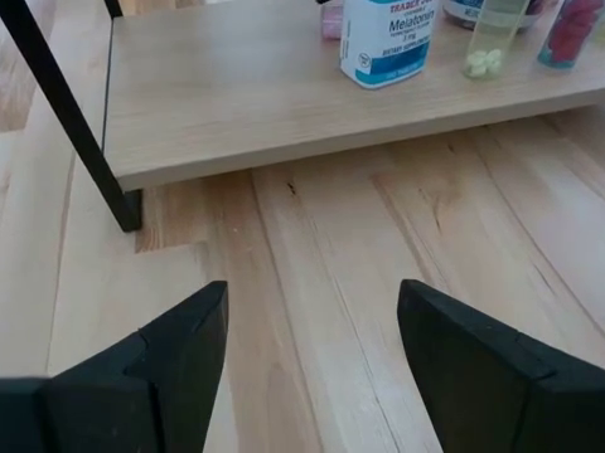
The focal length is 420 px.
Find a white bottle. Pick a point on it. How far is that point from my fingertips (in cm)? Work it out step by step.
Where the fingertips would meet: at (322, 298), depth ≈ 10.9 cm
White bottle: at (388, 25), depth ≈ 22.7 cm
Forward = object depth - fingertip depth = 22.7 - 10.9 = 11.8 cm
Right of the fingertips ≈ 4.8 cm
Down from the fingertips ≈ -13.0 cm
Total distance = √(forward² + right² + down²) = √(11.8² + 4.8² + (-13.0)²) = 18.2 cm
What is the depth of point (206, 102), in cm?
25.9
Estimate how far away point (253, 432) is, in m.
0.18
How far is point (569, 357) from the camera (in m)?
0.07
